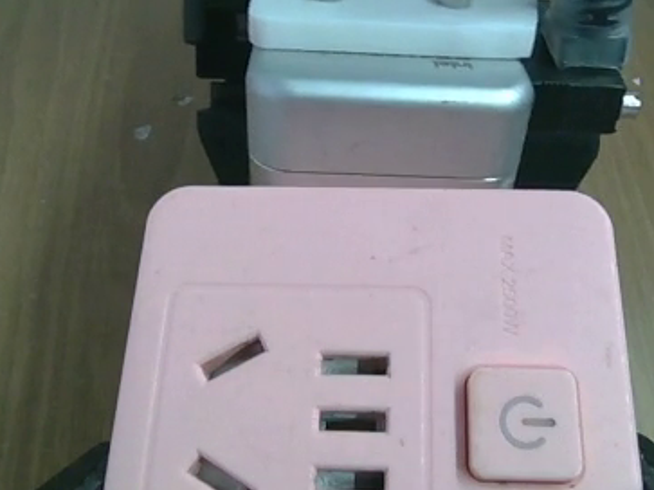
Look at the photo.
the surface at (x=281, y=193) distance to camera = 0.091 meters.
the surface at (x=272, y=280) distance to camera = 0.087 meters.
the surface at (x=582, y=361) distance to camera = 0.080 meters.
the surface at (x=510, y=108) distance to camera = 0.095 meters.
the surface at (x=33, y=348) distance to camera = 0.235 meters.
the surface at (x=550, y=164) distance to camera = 0.106 meters.
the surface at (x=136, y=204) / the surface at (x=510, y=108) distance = 0.193 meters.
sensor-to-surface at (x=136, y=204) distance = 0.263 meters.
